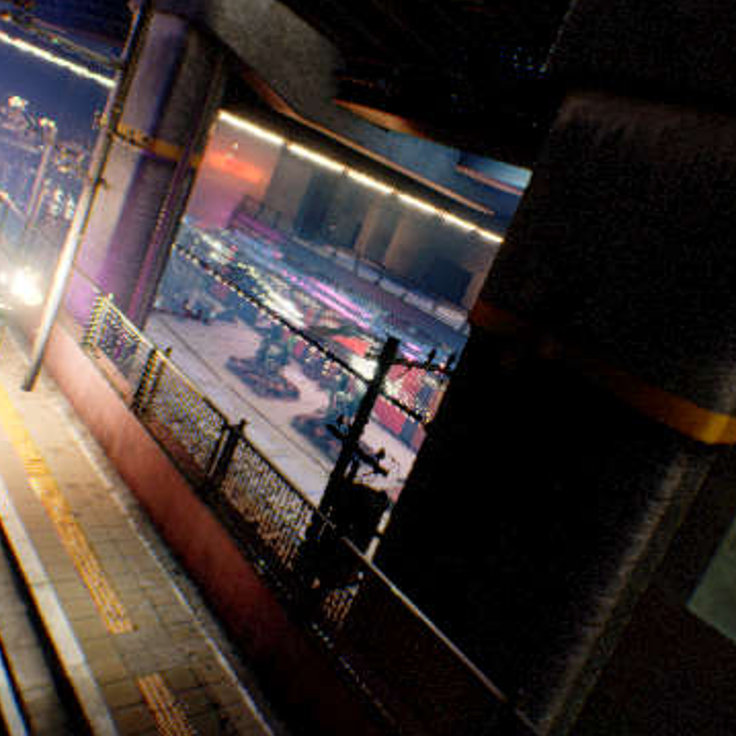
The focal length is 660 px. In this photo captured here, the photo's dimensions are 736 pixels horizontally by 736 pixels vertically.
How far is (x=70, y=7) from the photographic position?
109 feet

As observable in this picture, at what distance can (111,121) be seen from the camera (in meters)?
11.5

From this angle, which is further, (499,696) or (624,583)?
(624,583)

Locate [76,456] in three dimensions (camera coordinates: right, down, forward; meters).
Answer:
(-4.81, 1.44, 11.24)

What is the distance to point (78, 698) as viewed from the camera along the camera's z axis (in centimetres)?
698

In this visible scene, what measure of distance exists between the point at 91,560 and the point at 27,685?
198cm

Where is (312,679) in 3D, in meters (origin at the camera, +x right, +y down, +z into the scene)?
(-0.59, 3.43, 7.44)

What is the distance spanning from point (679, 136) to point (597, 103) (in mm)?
1142

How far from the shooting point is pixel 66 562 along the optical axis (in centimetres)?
876

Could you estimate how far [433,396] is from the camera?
3607 cm

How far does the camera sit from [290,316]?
46.0 metres

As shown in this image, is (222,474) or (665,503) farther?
(222,474)

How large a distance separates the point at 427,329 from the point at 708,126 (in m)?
30.6

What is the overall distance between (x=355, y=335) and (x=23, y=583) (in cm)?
1830

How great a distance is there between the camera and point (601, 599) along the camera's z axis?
7057 mm

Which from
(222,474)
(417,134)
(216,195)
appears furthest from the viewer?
(216,195)

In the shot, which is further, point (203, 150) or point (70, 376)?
point (203, 150)

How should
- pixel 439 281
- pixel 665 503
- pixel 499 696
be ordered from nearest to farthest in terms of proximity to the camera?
pixel 499 696 → pixel 665 503 → pixel 439 281

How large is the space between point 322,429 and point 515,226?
83.5 feet

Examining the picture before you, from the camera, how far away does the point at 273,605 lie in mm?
8041

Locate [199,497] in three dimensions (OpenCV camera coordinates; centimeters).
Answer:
(-234, 179, 945)

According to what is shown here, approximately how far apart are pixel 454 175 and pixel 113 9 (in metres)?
17.9

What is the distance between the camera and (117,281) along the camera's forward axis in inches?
662
